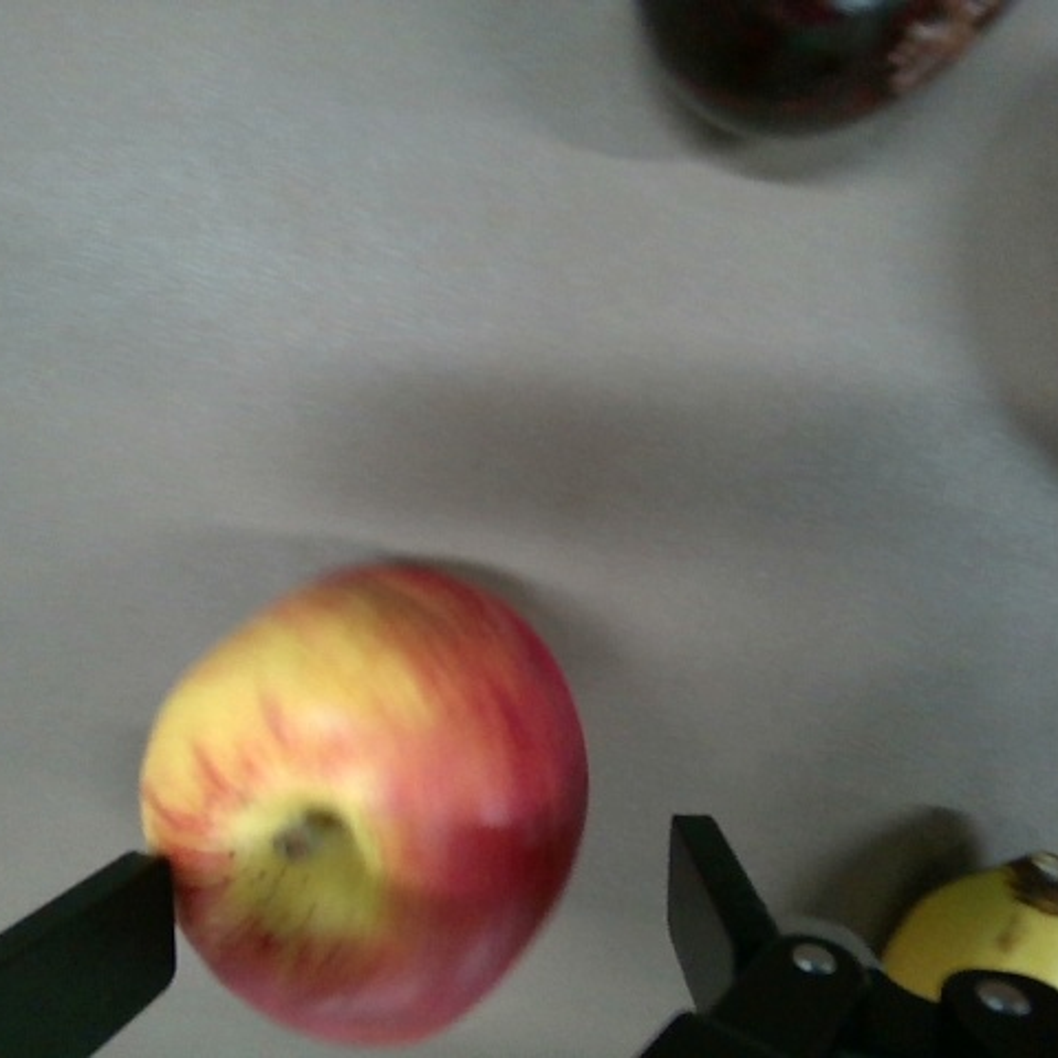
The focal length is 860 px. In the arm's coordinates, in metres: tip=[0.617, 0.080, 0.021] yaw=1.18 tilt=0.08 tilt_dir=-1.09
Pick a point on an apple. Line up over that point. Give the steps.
Apple: pixel (366, 796)
Going straight down, the gripper lands at: (418, 861)
Error right in the picture ≈ -0.003 m
Error up in the picture ≈ 0.029 m
Picture right, in the arm's axes = (cos(yaw), sin(yaw)) = (cos(1.18), sin(1.18)) = (0.381, 0.925)
Picture up, in the arm's axes = (-sin(yaw), cos(yaw)) = (-0.925, 0.381)
Move = error right × picture right + error up × picture up = -0.003 × (0.381, 0.925) + 0.029 × (-0.925, 0.381) = (-0.028, 0.008) m
New position = tip + move = (0.617, 0.080) + (-0.028, 0.008) = (0.589, 0.088) m
Distance to move = √((-0.028)² + 0.008²) = 0.029 m
Lined up already (within 0.02 m)? 0.029 ≥ 0.02, so no
